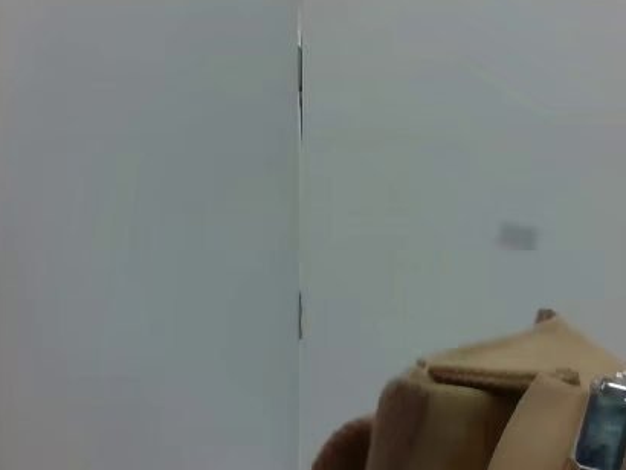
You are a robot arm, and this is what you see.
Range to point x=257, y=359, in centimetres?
79.6 centimetres from the camera.
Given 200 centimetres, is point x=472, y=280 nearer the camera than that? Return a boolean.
True
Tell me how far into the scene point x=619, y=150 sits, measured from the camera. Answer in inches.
Roughly 30.4 inches.
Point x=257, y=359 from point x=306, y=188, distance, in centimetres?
It's about 17.4 centimetres.
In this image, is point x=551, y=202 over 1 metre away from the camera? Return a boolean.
False
